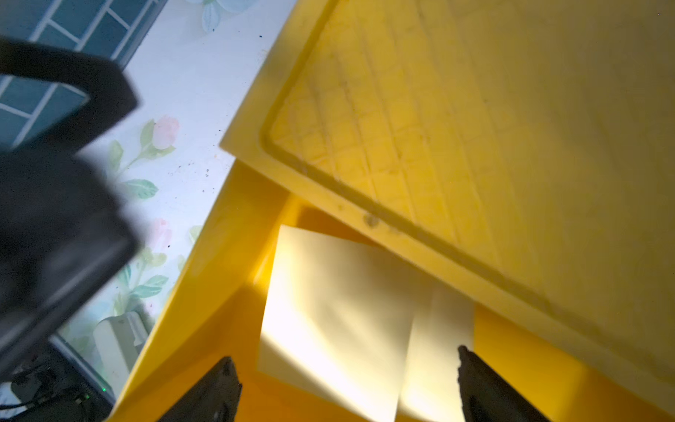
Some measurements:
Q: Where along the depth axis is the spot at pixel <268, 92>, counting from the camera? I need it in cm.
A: about 8.5 cm
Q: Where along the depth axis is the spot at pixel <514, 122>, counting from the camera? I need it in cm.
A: about 7.9 cm
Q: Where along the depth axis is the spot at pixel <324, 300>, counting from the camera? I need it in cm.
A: about 12.8 cm
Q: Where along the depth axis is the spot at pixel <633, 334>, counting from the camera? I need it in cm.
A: about 6.6 cm
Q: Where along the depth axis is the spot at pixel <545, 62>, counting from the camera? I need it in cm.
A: about 8.1 cm
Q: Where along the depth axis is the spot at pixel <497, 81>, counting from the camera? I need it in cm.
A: about 8.2 cm
